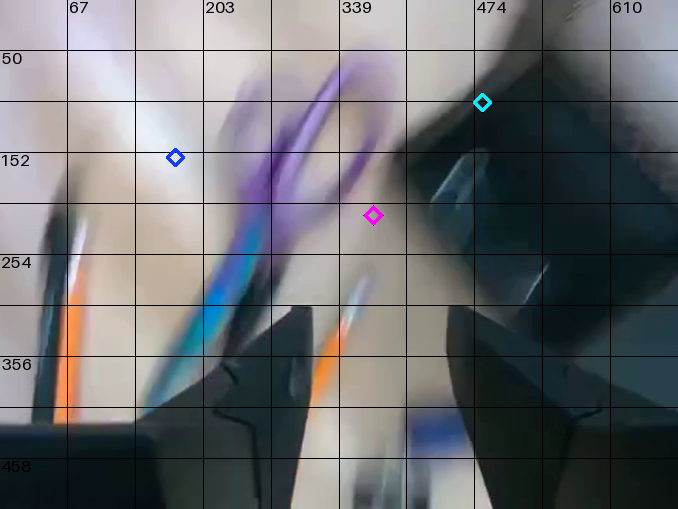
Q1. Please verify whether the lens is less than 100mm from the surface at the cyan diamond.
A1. No

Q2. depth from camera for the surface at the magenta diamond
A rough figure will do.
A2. Estimated at 218mm.

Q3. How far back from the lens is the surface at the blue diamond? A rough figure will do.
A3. Roughly 233mm.

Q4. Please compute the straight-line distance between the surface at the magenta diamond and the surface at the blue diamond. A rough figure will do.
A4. It comes to 104mm.

